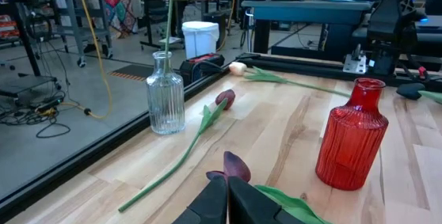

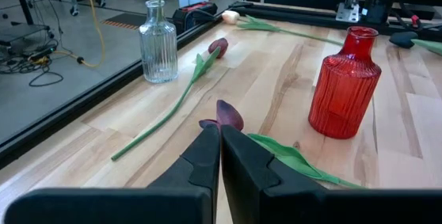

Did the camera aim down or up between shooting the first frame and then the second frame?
down
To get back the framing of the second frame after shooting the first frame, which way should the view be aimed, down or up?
down
